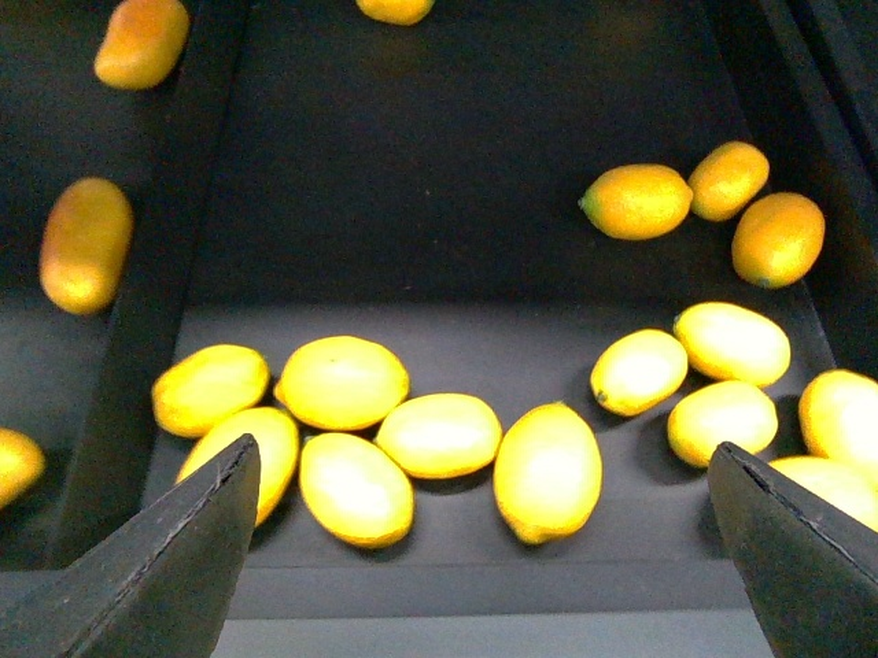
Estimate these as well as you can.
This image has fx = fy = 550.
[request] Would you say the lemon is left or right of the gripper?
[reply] Right.
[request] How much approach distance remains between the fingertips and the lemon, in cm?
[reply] Around 17.1 cm.
